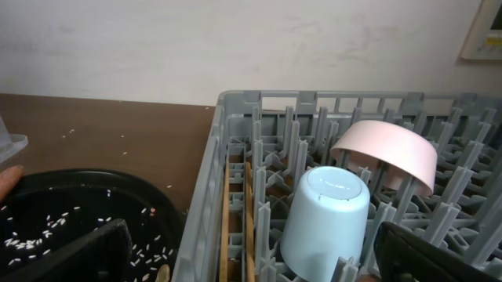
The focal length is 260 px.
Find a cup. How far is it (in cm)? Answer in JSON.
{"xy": [325, 211], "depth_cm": 19.7}
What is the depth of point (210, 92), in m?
0.642
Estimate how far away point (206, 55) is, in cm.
60.0
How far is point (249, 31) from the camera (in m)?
0.565
